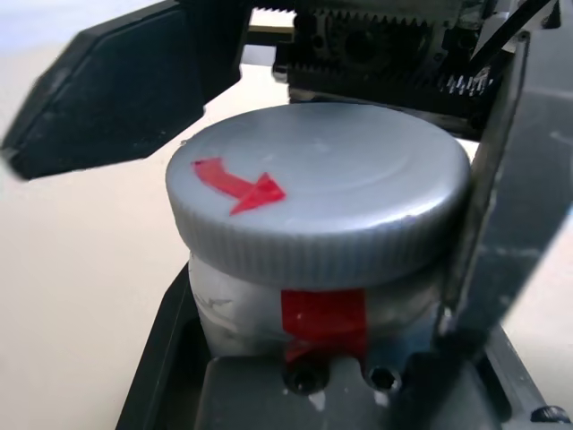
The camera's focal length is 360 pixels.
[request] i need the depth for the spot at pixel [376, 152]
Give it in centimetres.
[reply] 6.6 centimetres
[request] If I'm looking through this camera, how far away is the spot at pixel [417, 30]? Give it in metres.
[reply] 0.098 metres
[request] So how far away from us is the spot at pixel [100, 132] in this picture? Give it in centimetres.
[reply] 8.3 centimetres
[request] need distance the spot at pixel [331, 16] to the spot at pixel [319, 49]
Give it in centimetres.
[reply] 1.0 centimetres
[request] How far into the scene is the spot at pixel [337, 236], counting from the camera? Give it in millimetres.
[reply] 50 millimetres
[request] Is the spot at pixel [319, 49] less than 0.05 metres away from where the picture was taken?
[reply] No
